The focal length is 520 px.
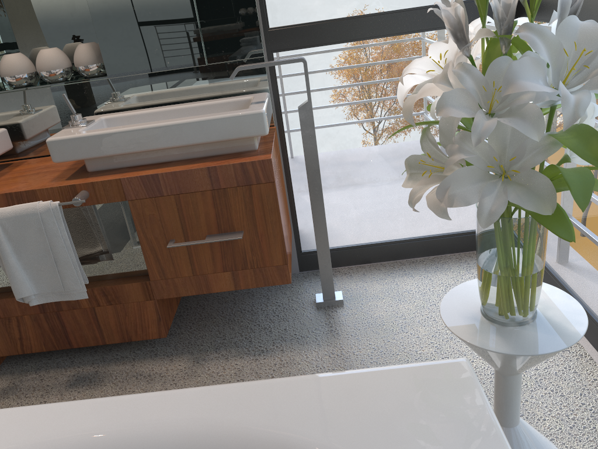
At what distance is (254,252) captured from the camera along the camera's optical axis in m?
1.85

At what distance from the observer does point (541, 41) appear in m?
0.82

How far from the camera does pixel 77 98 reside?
2083 mm

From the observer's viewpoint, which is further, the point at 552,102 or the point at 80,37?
the point at 80,37

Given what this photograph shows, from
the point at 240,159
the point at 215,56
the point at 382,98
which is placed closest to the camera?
the point at 240,159

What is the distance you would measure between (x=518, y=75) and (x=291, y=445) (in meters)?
0.71

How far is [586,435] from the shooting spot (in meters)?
1.40

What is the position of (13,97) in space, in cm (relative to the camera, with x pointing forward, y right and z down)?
(208, -115, -49)

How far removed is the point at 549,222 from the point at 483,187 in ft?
0.41

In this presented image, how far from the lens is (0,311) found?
1936 mm

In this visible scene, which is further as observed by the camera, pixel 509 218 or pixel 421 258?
pixel 421 258

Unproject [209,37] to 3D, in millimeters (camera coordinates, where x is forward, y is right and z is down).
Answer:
(1996, -343, -699)

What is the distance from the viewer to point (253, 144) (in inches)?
70.9

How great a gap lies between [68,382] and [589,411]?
5.68 feet

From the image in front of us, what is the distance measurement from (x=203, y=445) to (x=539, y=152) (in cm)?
76

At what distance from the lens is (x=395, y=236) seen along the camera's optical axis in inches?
265

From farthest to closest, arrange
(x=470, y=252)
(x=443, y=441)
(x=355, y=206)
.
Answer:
(x=355, y=206) → (x=470, y=252) → (x=443, y=441)

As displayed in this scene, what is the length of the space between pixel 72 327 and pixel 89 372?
0.18 m

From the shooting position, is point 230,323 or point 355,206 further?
point 355,206

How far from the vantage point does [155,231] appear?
1810mm

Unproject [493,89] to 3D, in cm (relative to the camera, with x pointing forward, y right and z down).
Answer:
(89, 34, -22)

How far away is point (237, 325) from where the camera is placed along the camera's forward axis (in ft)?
6.88

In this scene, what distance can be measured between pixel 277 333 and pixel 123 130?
0.94m
